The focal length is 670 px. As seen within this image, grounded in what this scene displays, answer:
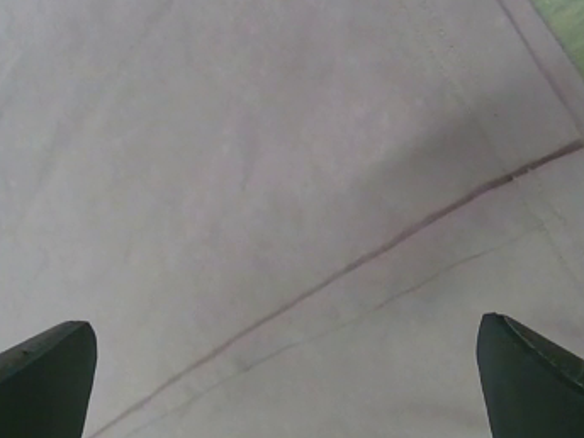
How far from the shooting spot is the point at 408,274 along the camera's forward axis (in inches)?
9.53

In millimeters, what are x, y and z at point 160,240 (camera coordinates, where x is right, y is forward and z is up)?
(-52, 268, -9)

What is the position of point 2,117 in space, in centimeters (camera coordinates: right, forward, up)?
(-11.7, 27.6, 4.1)

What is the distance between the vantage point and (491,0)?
0.215m

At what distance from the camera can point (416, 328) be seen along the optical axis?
0.246m

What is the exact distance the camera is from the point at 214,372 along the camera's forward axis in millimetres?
274

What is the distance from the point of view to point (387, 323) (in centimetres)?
24.9

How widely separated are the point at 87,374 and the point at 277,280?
0.395 feet

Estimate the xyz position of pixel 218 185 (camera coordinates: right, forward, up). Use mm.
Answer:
(-28, 256, 12)

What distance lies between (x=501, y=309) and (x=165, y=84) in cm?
14.8

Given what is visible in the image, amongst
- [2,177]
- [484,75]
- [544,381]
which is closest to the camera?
[544,381]

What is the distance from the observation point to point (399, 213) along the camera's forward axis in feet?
0.783

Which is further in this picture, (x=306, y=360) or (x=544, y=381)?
(x=306, y=360)

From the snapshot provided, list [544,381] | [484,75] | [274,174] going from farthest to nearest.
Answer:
[274,174]
[484,75]
[544,381]

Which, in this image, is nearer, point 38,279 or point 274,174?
point 274,174

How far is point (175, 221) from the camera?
26.4cm

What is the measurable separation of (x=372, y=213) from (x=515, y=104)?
0.199 feet

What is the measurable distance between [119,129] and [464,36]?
5.21 inches

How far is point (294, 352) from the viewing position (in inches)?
10.32

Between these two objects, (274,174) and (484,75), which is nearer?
(484,75)

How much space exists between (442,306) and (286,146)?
0.081 meters

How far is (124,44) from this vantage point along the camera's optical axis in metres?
0.254

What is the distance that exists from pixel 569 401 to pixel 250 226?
0.171 metres
